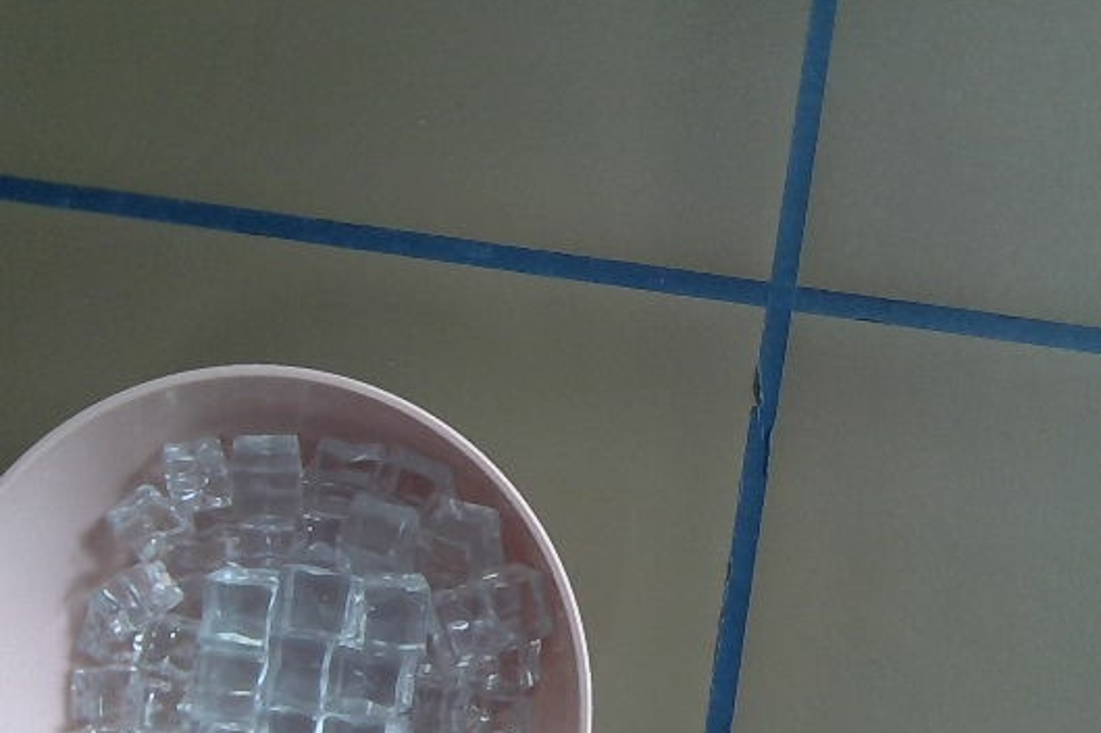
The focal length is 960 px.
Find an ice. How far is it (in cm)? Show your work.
Pixel: (196, 471)
Opposite edges: (193, 441), (201, 507)
Apparent size = sqrt((201 - 193)^2 + (507 - 441)^2) = 66 px
True size ≈ 2.3 cm
Distance = focal length * true size / apparent size = 960 * 2.3 / 66 = 33.5 cm
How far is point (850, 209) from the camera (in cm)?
38.5
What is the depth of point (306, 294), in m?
0.387
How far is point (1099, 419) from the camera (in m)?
0.381
